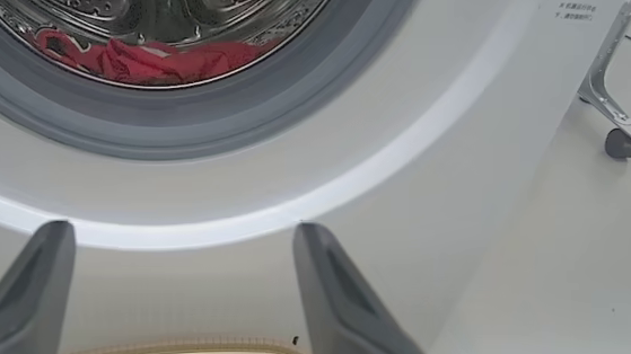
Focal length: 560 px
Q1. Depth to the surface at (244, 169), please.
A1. 39.5 centimetres

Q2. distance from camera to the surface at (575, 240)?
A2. 87.3 centimetres

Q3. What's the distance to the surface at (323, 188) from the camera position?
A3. 41.6 centimetres

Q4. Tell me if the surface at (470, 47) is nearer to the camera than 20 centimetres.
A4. No

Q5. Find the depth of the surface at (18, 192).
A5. 35.7 centimetres

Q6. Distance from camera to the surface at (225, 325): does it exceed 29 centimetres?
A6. Yes

